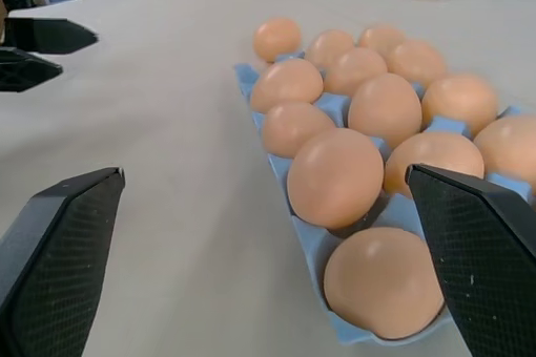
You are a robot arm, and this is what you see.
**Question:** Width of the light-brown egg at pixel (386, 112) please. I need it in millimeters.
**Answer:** 41 mm, roughly.

